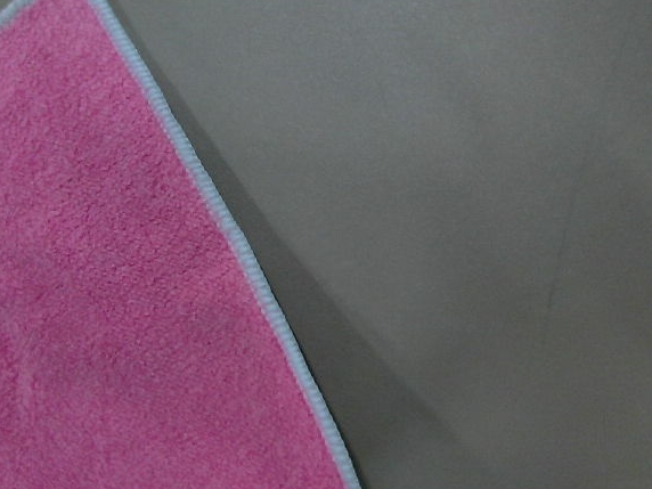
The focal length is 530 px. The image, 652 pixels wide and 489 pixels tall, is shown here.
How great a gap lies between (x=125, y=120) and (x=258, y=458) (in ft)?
0.44

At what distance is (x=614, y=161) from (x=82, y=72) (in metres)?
0.19

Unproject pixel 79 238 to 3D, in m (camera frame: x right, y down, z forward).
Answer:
(-0.095, -0.002, 0.200)

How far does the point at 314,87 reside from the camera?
0.616ft

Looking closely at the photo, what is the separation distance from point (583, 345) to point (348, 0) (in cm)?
14.1

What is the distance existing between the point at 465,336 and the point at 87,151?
15.6cm

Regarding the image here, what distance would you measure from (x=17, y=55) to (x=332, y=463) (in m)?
0.20

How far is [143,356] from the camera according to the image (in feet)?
0.64

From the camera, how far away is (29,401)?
0.20 meters

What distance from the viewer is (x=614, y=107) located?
0.554 ft

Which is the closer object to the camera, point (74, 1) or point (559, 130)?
point (559, 130)

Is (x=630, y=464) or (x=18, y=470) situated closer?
(x=630, y=464)

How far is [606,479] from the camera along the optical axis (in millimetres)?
167

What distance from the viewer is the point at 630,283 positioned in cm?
16.7

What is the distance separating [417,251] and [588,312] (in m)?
0.06

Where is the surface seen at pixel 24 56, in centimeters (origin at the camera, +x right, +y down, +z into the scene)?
(-12.1, -7.6, 20.9)

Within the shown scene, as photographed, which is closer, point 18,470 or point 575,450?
point 575,450

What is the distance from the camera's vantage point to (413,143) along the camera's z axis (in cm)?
18.1

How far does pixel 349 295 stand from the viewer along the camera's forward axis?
0.18m

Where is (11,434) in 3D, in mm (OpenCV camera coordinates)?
(-124, 75, 204)

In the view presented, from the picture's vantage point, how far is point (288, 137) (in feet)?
0.62
